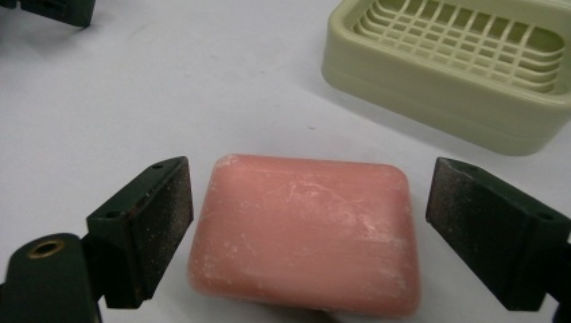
the soap bar located at <303, 244> width across: 0.047 metres.
length (the soap bar located at <303, 244>): 0.068 metres.
more distant: the soap bar located at <303, 244> or the soap dish located at <443, 43>: The soap dish.
